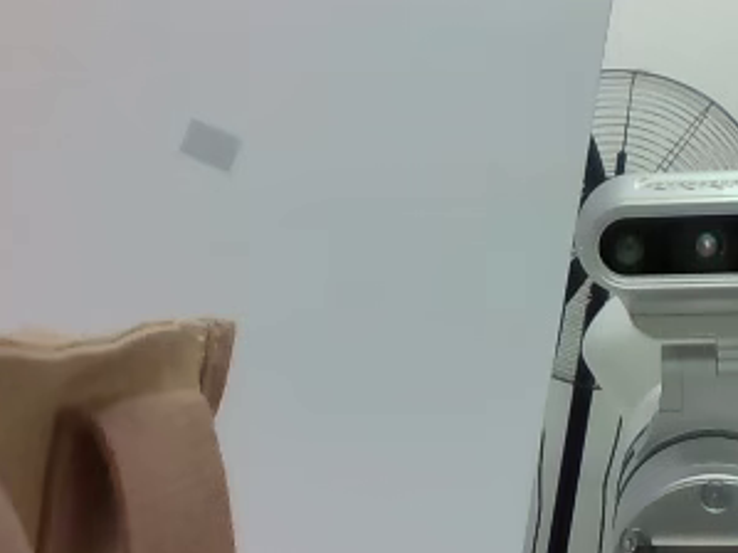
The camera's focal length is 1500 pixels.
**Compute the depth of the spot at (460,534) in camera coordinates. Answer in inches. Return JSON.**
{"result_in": 32.9}

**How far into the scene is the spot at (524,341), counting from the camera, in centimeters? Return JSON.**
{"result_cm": 82.4}

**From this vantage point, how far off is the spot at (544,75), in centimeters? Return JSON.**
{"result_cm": 81.2}

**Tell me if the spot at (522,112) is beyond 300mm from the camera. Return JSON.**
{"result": true}

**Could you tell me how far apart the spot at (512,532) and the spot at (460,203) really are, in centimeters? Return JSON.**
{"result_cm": 18.5}

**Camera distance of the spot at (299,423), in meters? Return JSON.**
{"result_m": 0.843}

